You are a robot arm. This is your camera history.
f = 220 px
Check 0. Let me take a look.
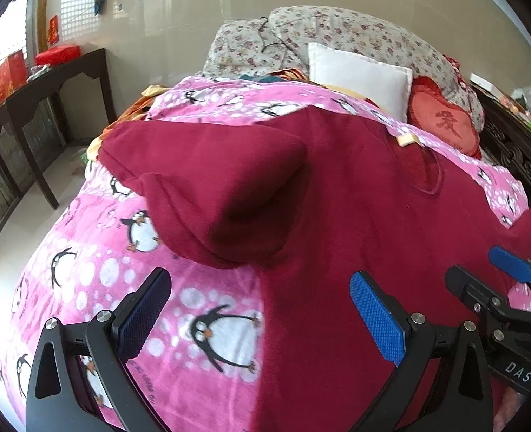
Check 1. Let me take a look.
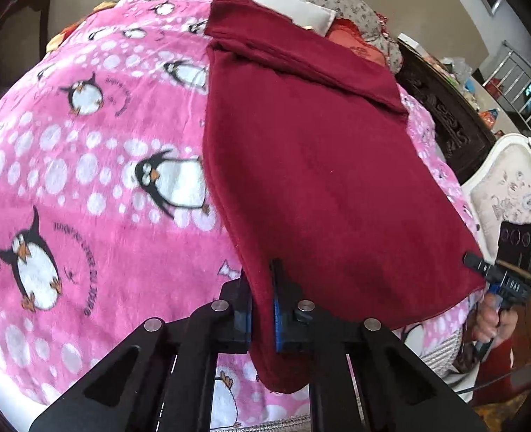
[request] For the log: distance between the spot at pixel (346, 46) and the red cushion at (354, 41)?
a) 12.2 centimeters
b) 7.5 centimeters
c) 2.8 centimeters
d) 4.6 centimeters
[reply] b
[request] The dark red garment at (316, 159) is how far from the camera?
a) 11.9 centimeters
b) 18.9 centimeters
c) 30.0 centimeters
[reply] b
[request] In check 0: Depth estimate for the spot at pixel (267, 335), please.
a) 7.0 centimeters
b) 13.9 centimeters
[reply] b
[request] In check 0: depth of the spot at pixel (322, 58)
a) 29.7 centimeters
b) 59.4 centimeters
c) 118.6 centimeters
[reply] b
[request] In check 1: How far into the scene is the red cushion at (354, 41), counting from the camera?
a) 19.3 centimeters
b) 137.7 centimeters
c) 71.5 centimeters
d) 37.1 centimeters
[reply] c
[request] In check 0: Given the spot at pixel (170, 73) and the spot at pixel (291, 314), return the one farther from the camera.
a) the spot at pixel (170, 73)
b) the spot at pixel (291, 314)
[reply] a
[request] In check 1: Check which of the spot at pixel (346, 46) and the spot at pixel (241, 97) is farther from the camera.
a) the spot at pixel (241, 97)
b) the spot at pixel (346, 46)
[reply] b
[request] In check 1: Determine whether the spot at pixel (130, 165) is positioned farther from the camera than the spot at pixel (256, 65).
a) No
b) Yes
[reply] a
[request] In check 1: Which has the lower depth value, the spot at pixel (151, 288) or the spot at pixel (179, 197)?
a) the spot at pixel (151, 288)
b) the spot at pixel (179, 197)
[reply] a
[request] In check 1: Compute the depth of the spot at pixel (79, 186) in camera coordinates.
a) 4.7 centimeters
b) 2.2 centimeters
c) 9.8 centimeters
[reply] c
